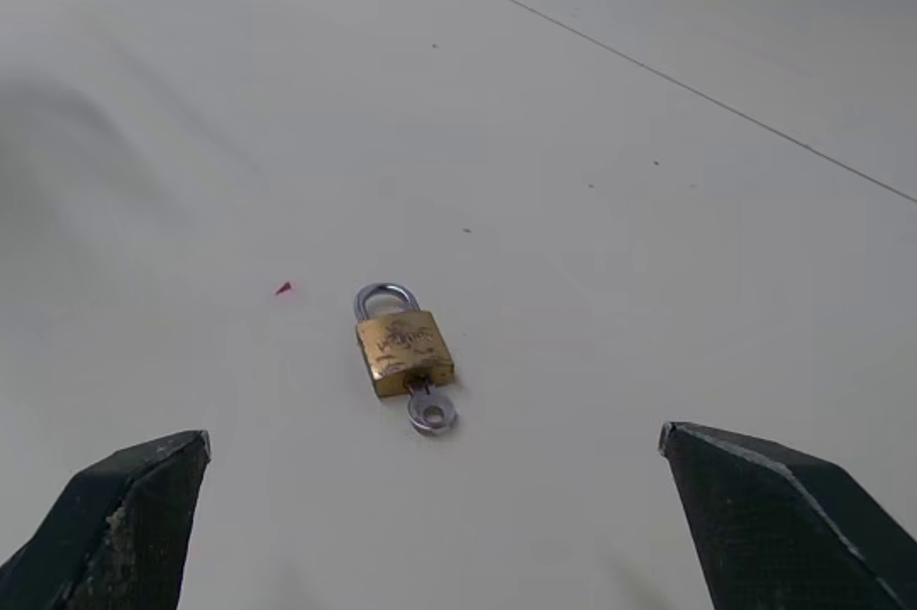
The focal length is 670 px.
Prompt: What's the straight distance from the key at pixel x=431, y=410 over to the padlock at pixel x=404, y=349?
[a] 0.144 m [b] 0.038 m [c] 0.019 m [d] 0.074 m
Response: c

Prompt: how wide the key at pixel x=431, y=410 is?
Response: 0.013 m

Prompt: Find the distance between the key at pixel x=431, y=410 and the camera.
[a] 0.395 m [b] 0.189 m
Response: b

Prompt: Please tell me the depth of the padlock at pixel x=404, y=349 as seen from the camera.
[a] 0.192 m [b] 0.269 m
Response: a

